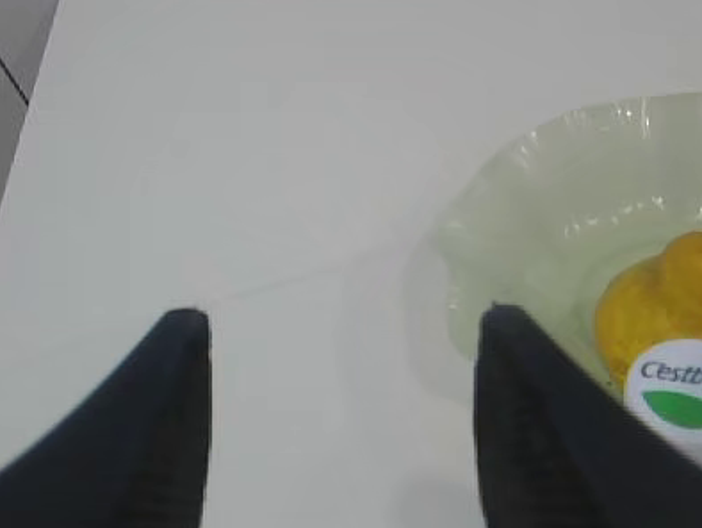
Question: To push the bottle cap seen at x=693, y=391 off the nearer of the photo's left and right edges, which side of it do I poke, left or right?
Answer: Left

Question: Stretching a string straight from the camera to each, which of the pear seen at x=690, y=291 or the bottle cap seen at x=693, y=391 needs more string?
Answer: The pear

Question: If a marble started at the bottle cap seen at x=693, y=391 and rolled straight toward the right edge of the photo, would it cross the photo's centre line?
Answer: No

